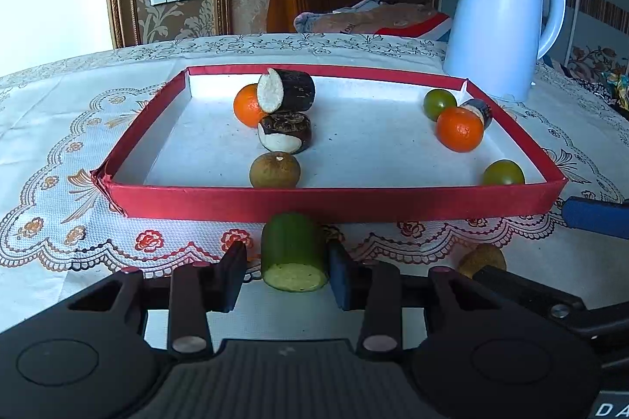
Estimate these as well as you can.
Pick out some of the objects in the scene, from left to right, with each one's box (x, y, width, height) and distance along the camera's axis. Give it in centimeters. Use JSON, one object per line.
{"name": "red and white box", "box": [92, 64, 475, 159], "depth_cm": 24.9}
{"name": "orange tangerine", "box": [233, 84, 34, 44], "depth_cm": 26.6}
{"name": "brown kiwi fruit", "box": [249, 151, 52, 38], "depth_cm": 19.2}
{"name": "dark purple eggplant piece", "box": [257, 68, 58, 45], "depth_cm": 23.1}
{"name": "dark purple eggplant piece", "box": [258, 112, 54, 42], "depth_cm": 23.4}
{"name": "green cherry tomato", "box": [423, 89, 34, 32], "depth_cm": 28.4}
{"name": "orange tangerine", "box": [436, 107, 48, 45], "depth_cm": 24.3}
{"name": "brown kiwi fruit", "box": [457, 243, 50, 35], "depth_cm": 14.1}
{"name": "dark purple eggplant piece", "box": [460, 98, 32, 32], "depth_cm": 26.1}
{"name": "green cherry tomato", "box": [482, 160, 43, 25], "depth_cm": 18.6}

